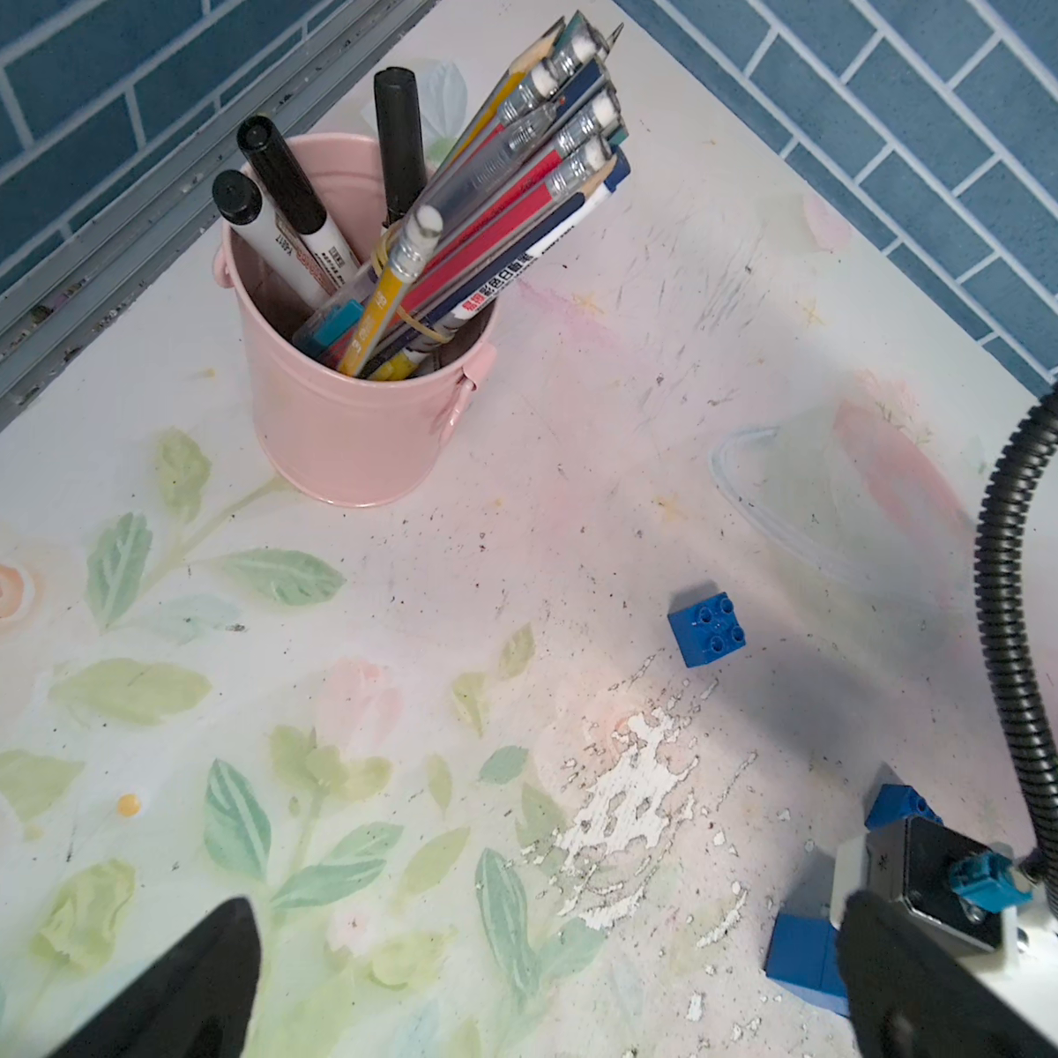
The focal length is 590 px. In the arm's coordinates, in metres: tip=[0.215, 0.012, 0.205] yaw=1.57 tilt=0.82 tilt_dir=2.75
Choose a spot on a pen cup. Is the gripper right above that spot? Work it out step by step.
Pen cup: at (355, 401)
Where the gripper would land: (385, 797)
Gap right in the image ≈ -0.033 m
Gap up in the image ≈ 0.130 m
Image right, in the arm's axes = (cos(yaw), sin(yaw)) = (cos(1.57), sin(1.57)) = (0.001, 1.000)
Image up, in the arm's axes = (-sin(yaw), cos(yaw)) = (-1.000, 0.001)
Move = gap right * image right + gap up * image up = -0.033 * (0.001, 1.000) + 0.130 * (-1.000, 0.001) = (-0.130, -0.033) m
Goal = tip + move = (0.215, 0.012) + (-0.130, -0.033) = (0.085, -0.021) m
Length of the move = sqrt((-0.130)^2 + (-0.033)^2) = 0.134 m
Lined up (within 0.02 m)? 0.134 >= 0.02, so no
